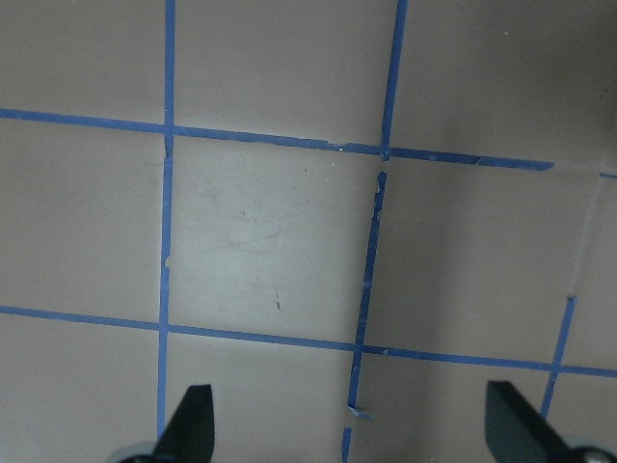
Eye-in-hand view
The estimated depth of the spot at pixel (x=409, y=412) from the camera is 571 mm.
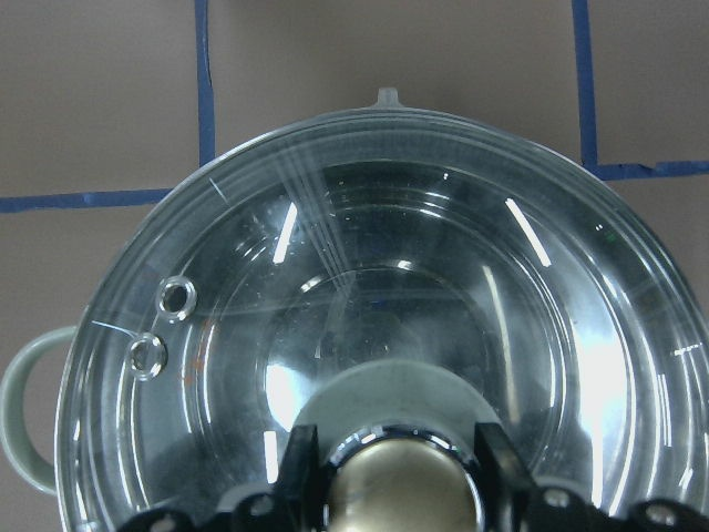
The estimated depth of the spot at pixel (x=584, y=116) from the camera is 320 mm.
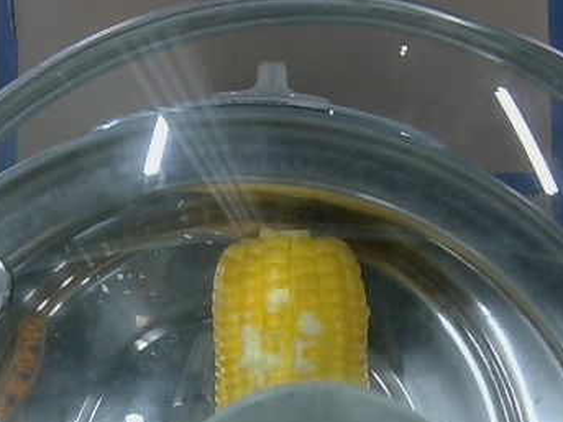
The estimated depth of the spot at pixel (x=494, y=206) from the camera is 215 mm.
